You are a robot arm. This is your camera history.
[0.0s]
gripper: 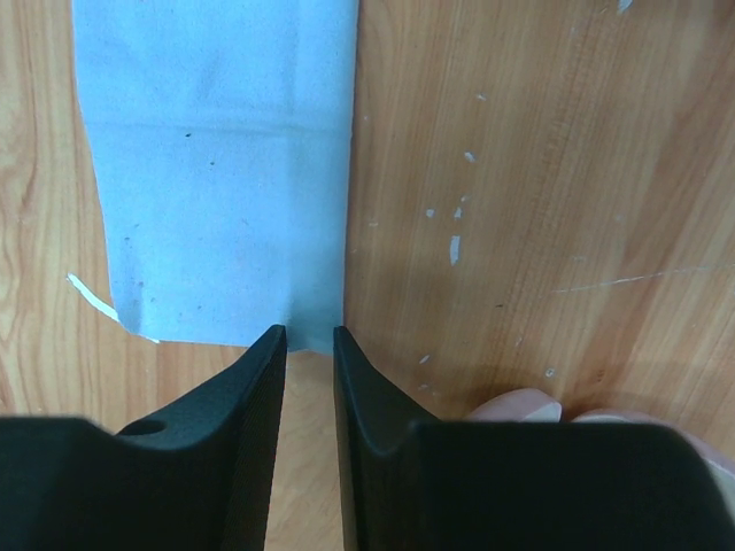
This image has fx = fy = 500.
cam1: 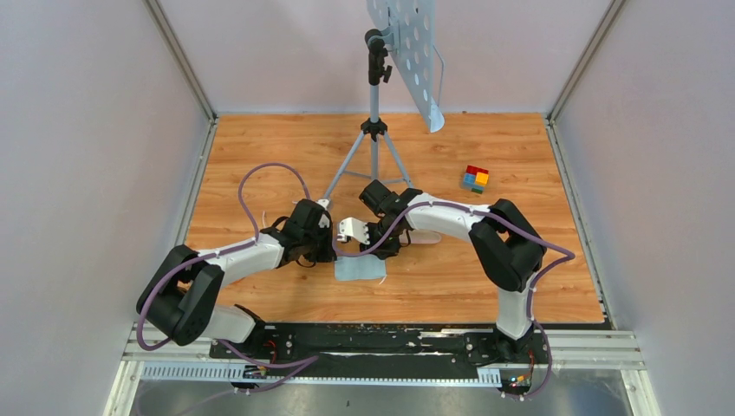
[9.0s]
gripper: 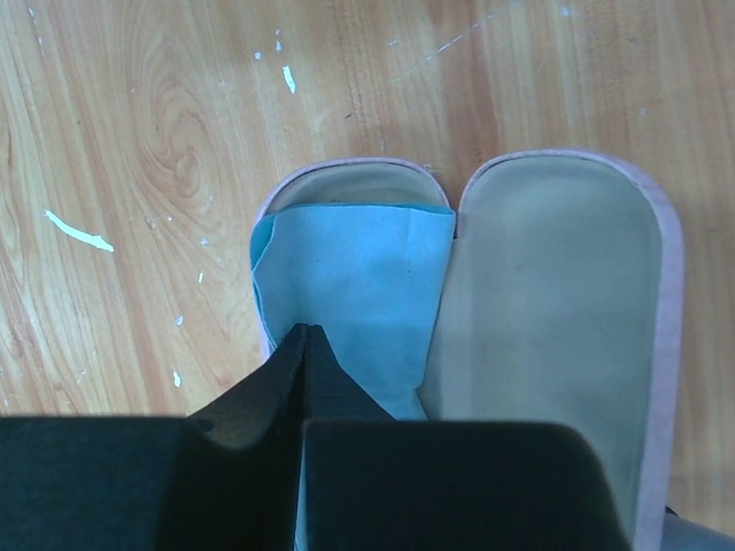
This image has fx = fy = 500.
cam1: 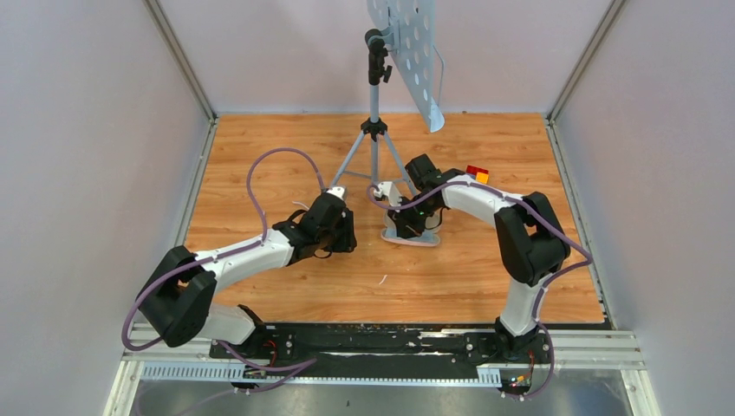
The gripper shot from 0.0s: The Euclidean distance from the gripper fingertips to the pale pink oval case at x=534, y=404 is 0.07 m.
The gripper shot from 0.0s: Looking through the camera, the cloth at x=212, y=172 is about 0.13 m away.
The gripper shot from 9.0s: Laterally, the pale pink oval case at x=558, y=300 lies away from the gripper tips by 0.07 m to the right.
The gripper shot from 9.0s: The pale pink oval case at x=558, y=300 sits 0.15 m from the camera.
